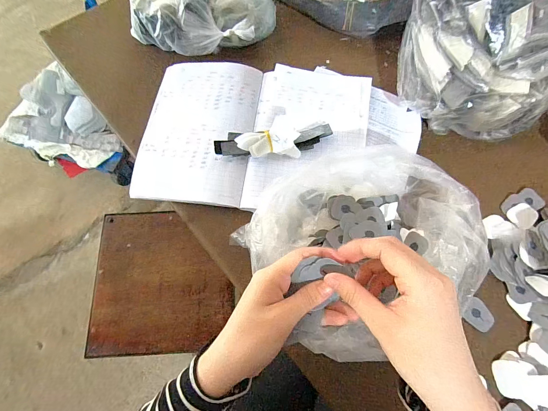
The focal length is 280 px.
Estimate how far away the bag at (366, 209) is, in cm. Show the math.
Opposite edges: (288, 341), (484, 227)
True span ≈ 27.6 cm
Span in the image = √((484 − 288)² + (341 − 227)²) = 227 px
Depth = focal length × true span / span in the image = 280 × 27.6 / 227 = 34.0 cm
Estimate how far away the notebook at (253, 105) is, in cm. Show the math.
Opposite edges: (148, 118), (366, 143)
True span ≈ 34.7 cm
Span in the image = √((366 − 148)² + (143 − 118)²) = 219 px
Depth = focal length × true span / span in the image = 280 × 34.7 / 219 = 44.4 cm
